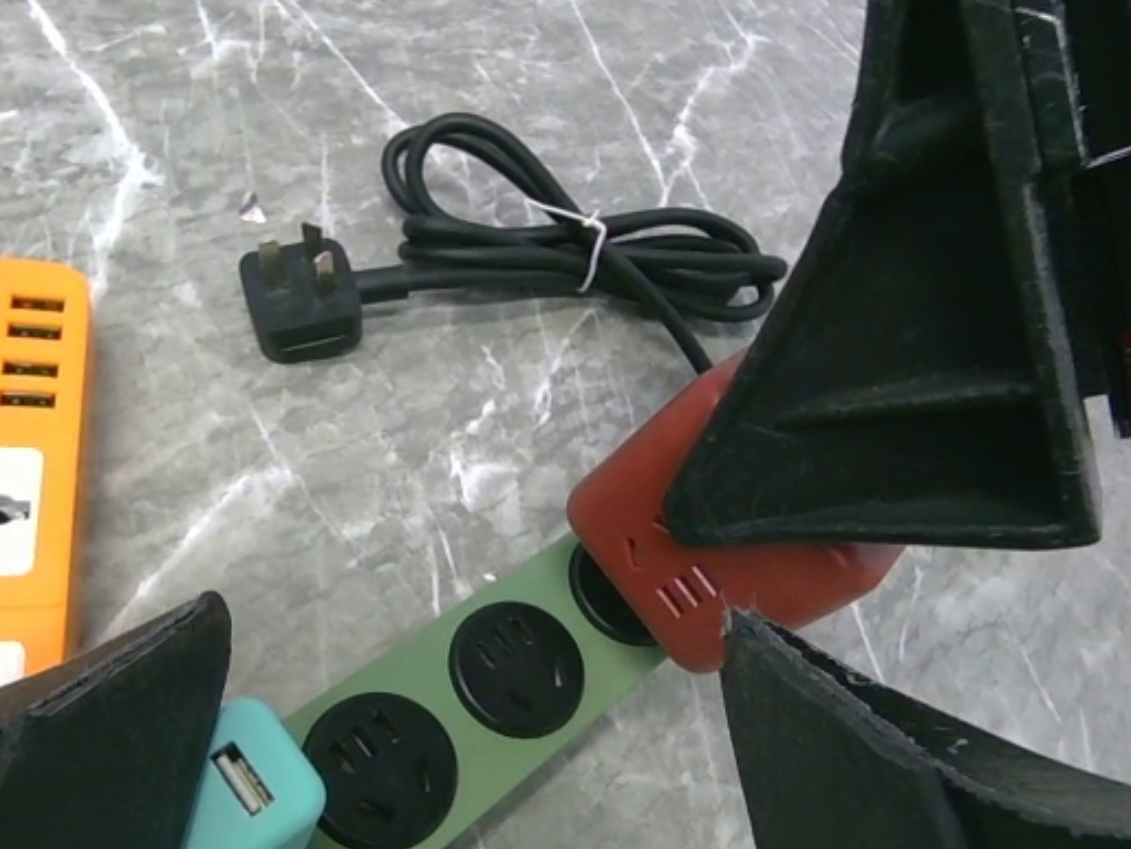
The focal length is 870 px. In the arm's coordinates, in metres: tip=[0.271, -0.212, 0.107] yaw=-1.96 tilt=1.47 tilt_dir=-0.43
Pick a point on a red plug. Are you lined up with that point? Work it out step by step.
Red plug: pixel (682, 589)
Going straight down, the gripper lands at: (386, 745)
Offset right in the image ≈ 0.056 m
Offset up in the image ≈ 0.029 m
Image right, in the arm's axes = (cos(yaw), sin(yaw)) = (cos(-1.96), sin(-1.96)) = (-0.379, -0.925)
Image up, in the arm's axes = (-sin(yaw), cos(yaw)) = (0.925, -0.379)
Move = offset right × image right + offset up × image up = 0.056 × (-0.379, -0.925) + 0.029 × (0.925, -0.379) = (0.006, -0.063) m
New position = tip + move = (0.271, -0.212) + (0.006, -0.063) = (0.277, -0.275) m
Length of the move = √(0.006² + (-0.063)²) = 0.063 m
Lined up (within 0.02 m)? 0.063 ≥ 0.02, so no
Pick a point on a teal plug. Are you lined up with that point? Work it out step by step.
Teal plug: pixel (256, 810)
Going straight down, the gripper lands at: (386, 745)
Offset right in the image ≈ -0.029 m
Offset up in the image ≈ -0.029 m
Image right, in the arm's axes = (cos(yaw), sin(yaw)) = (cos(-1.96), sin(-1.96)) = (-0.379, -0.925)
Image up, in the arm's axes = (-sin(yaw), cos(yaw)) = (0.925, -0.379)
Move = offset right × image right + offset up × image up = -0.029 × (-0.379, -0.925) + (-0.029) × (0.925, -0.379) = (-0.016, 0.038) m
New position = tip + move = (0.271, -0.212) + (-0.016, 0.038) = (0.255, -0.174) m
Length of the move = √((-0.016)² + 0.038²) = 0.041 m
Lined up (within 0.02 m)? 0.041 ≥ 0.02, so no
